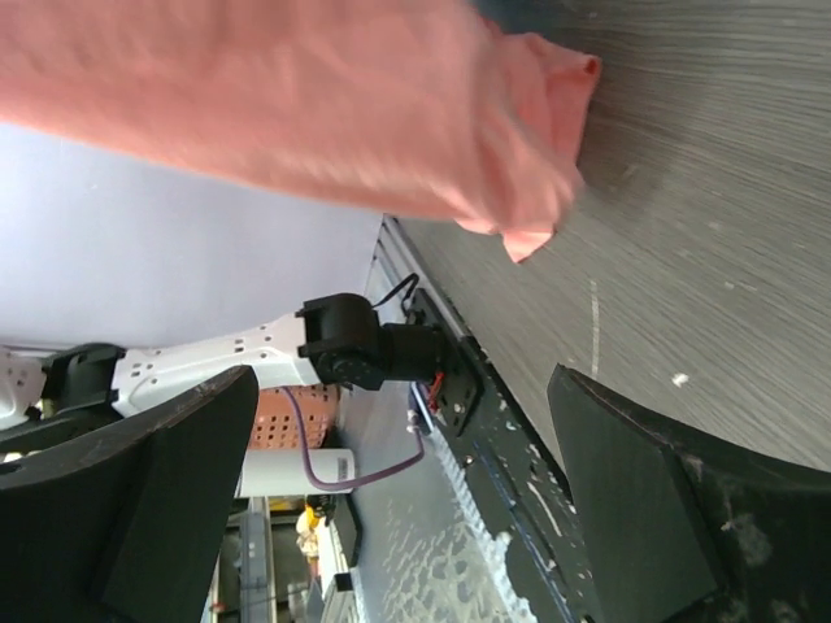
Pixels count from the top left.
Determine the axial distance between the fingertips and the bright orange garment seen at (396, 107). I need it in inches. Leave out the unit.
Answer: 6.7
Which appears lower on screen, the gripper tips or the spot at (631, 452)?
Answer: the spot at (631, 452)
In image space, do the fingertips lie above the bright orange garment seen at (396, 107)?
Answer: no
